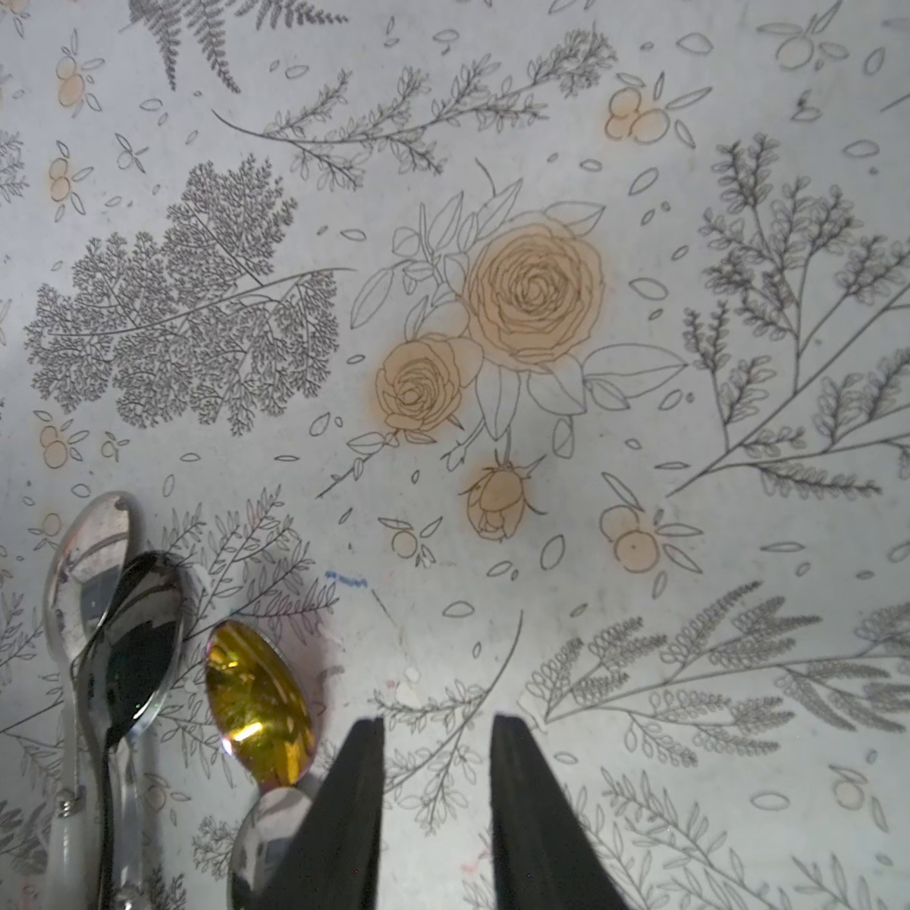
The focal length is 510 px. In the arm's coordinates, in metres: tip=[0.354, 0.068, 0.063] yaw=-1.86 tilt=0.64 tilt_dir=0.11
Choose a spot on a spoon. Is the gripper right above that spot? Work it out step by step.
Spoon: at (133, 652)
Going straight down, the gripper lands at: (487, 673)
Gap right in the image ≈ -0.108 m
Gap up in the image ≈ 0.000 m
Image right, in the arm's axes = (cos(yaw), sin(yaw)) = (cos(-1.86), sin(-1.86)) = (-0.285, -0.958)
Image up, in the arm's axes = (-sin(yaw), cos(yaw)) = (0.958, -0.285)
Move = gap right × image right + gap up × image up = -0.108 × (-0.285, -0.958) + 0.000 × (0.958, -0.285) = (0.031, 0.103) m
Target = tip + move = (0.354, 0.068) + (0.031, 0.103) = (0.385, 0.171) m
Distance to move = √(0.031² + 0.103²) = 0.108 m
Lined up (within 0.02 m)? 0.108 ≥ 0.02, so no
